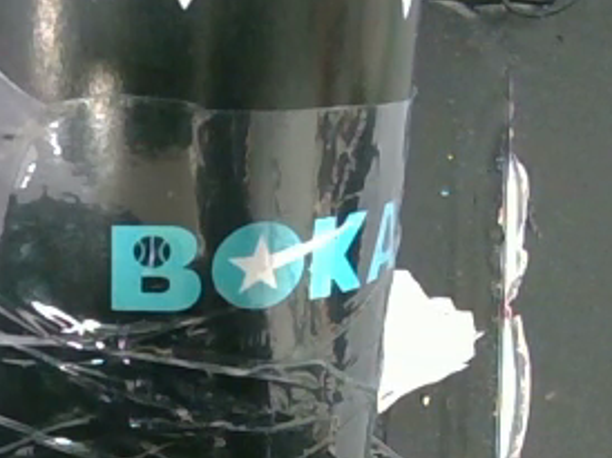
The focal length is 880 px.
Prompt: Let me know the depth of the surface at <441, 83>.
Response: 14.7 in

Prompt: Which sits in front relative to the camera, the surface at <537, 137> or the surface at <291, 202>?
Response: the surface at <291, 202>

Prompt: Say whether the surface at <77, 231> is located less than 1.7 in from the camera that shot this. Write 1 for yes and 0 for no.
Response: 0

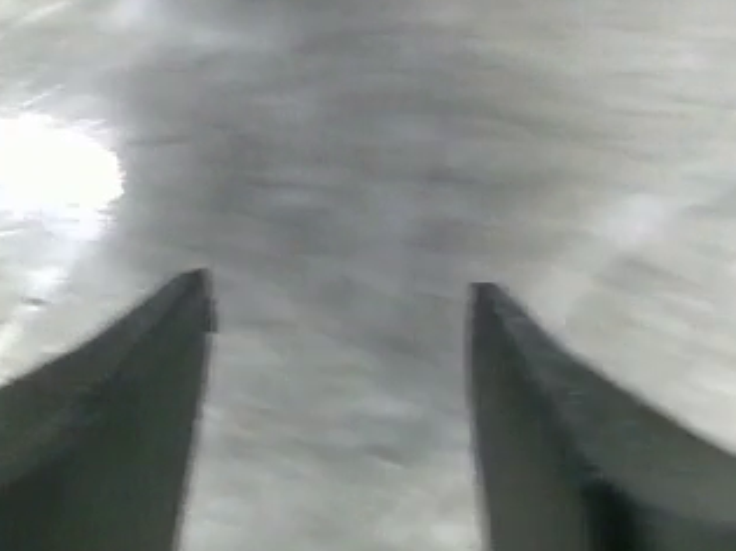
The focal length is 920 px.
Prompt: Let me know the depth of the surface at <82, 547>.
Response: 3.4 in

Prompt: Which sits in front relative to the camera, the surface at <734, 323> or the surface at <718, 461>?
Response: the surface at <718, 461>

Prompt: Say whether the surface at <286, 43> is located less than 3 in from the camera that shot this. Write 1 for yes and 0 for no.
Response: 0

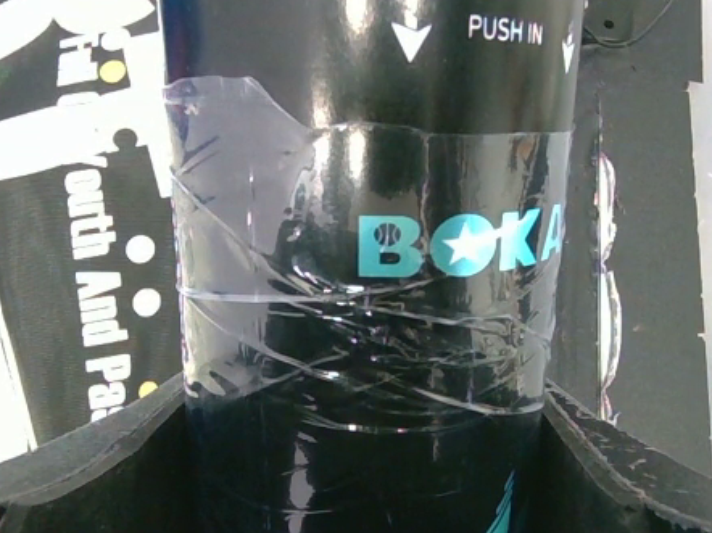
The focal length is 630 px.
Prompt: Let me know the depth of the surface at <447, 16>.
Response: 2.8 in

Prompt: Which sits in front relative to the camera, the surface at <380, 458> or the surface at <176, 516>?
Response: the surface at <380, 458>

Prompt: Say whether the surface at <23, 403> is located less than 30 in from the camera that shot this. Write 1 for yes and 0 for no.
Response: 1

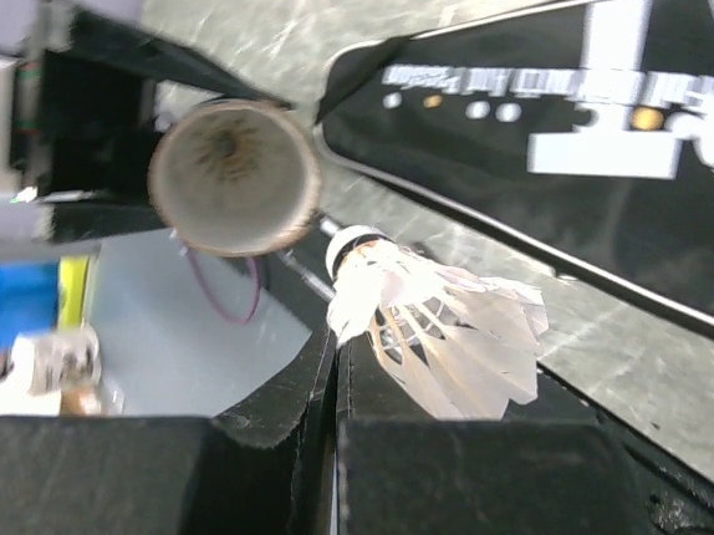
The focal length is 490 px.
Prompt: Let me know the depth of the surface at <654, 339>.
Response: 12.5 in

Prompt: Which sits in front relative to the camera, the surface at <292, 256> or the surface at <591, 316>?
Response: the surface at <591, 316>

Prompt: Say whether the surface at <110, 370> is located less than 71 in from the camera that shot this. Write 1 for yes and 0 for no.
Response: 1

